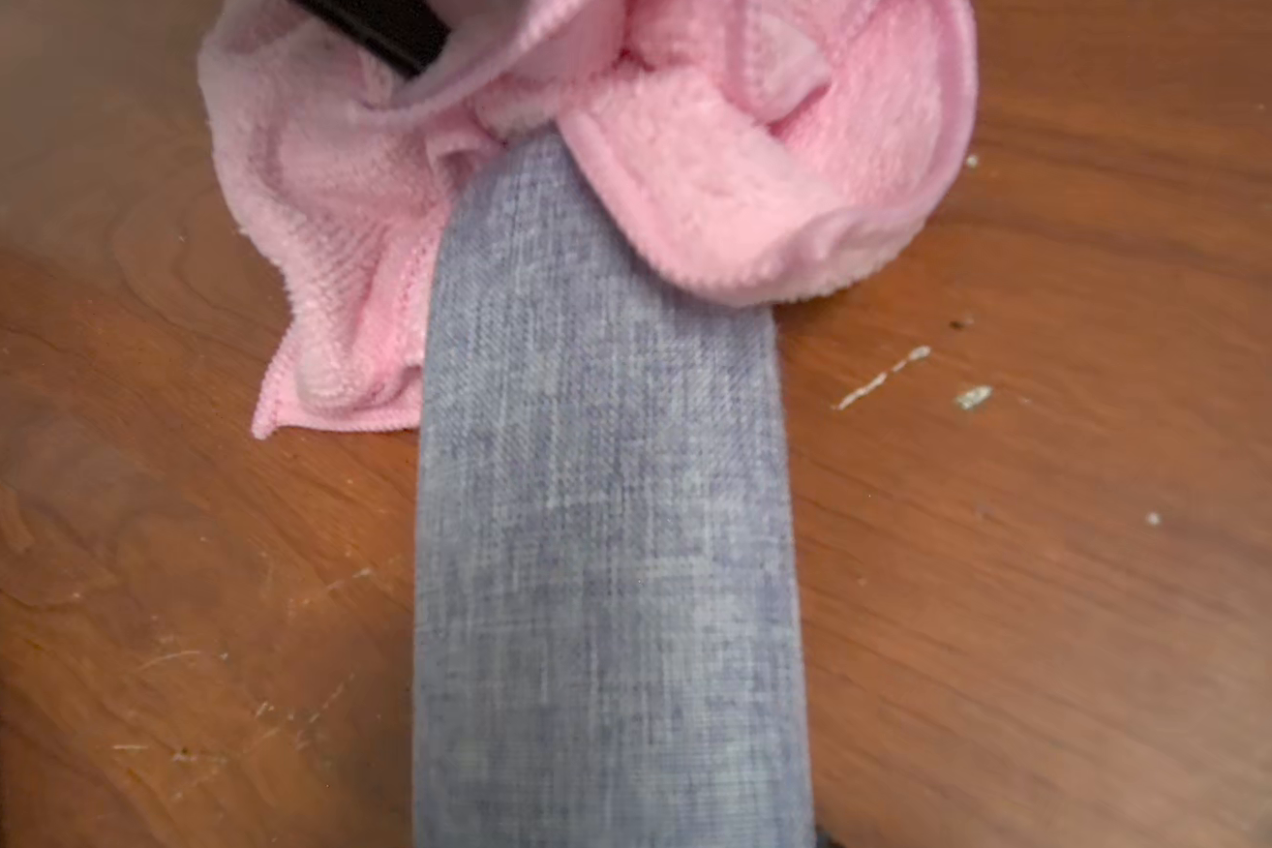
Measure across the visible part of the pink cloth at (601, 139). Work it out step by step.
Physical size ~ 13.1 cm
Endpoints: (239, 222), (975, 55)
Size in pixels = sqrt((975 - 239)**2 + (222 - 55)**2) = 755 px
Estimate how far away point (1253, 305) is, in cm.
10.4
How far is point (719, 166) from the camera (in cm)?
9.1
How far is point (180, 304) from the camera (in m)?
0.191
